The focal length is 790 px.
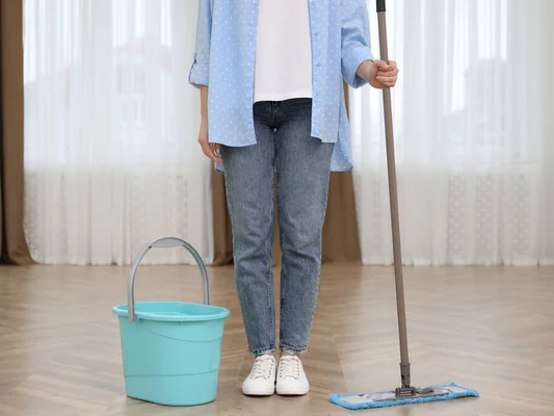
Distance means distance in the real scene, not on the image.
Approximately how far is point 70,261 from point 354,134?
7.09ft

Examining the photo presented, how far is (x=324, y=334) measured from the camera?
8.90ft

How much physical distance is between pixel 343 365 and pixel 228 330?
65 centimetres

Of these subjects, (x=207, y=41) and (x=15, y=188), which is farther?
(x=15, y=188)

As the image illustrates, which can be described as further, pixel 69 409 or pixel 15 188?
pixel 15 188

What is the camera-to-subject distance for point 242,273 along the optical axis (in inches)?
77.0

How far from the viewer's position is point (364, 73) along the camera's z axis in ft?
6.32

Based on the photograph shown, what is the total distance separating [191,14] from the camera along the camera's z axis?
5394mm

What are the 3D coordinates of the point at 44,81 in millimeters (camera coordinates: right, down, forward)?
(-1625, -882, 5514)

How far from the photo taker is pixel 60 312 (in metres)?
3.23

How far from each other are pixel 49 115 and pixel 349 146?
3.92m

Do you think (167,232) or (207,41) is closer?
(207,41)

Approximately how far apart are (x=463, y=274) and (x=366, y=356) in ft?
8.44

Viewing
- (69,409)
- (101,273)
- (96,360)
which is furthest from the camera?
(101,273)

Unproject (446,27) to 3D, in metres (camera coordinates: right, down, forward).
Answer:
(1.15, -1.23, 5.37)

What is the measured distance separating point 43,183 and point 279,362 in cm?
395

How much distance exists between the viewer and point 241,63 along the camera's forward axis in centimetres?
191

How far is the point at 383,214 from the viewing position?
539 centimetres

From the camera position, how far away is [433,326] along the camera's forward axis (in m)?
2.87

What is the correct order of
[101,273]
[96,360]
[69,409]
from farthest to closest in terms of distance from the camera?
[101,273], [96,360], [69,409]

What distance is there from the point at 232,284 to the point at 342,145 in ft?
7.39

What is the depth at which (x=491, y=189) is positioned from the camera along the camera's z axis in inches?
211

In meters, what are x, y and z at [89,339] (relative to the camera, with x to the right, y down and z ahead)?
(-0.62, 0.44, 2.62)
